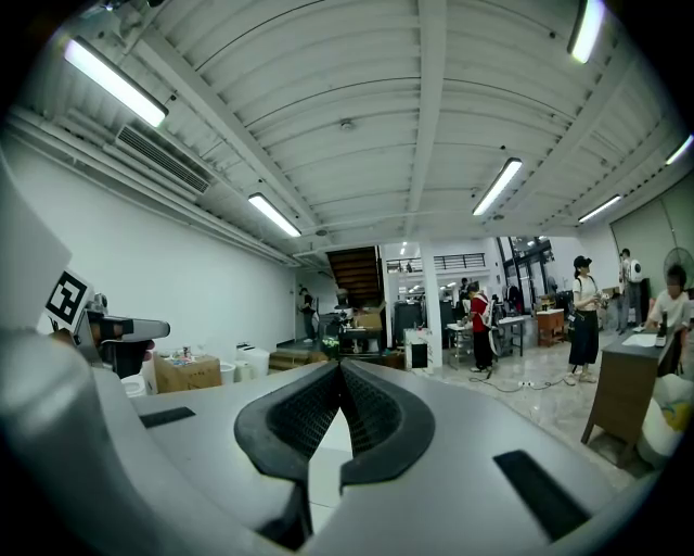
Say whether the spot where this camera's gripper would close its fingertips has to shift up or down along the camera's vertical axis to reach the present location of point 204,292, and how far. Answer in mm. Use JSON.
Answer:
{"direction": "down", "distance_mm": 163}

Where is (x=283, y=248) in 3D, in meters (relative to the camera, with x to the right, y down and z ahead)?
(-1.554, -0.771, 3.937)

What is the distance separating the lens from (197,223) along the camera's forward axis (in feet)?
6.282

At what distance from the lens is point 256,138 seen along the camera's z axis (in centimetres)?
122.0

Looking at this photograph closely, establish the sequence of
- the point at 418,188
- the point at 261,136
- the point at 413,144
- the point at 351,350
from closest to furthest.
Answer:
the point at 261,136, the point at 413,144, the point at 418,188, the point at 351,350

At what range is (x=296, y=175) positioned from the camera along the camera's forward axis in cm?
181.9

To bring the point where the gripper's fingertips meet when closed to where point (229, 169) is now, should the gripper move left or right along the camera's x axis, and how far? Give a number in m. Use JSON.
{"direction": "left", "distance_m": 1.387}

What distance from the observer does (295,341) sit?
4461mm

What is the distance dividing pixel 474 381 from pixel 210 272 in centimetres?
447.6

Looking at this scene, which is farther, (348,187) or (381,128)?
(348,187)

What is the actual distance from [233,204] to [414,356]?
12.430 ft

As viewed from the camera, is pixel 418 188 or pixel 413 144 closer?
pixel 413 144

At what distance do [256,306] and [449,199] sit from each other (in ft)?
13.772

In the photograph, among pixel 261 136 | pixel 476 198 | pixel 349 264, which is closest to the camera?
pixel 261 136

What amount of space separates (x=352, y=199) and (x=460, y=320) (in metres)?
3.064

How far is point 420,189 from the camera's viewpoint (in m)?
1.840

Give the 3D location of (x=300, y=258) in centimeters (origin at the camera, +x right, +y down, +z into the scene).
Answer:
(-116.8, -52.0, 418.8)

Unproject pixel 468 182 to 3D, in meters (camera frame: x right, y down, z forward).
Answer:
(1.774, -1.383, 1.847)

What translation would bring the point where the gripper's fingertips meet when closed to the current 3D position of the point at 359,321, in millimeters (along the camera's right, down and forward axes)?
(276, 793, 3069)

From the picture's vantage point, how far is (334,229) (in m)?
3.292

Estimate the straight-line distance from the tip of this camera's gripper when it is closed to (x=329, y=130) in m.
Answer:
1.882

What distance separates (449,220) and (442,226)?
0.228 metres

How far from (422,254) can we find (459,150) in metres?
2.073

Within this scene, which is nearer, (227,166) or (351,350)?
(227,166)

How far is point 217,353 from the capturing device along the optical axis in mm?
2186

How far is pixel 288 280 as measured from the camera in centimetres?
455.5

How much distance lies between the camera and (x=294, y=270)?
15.512ft
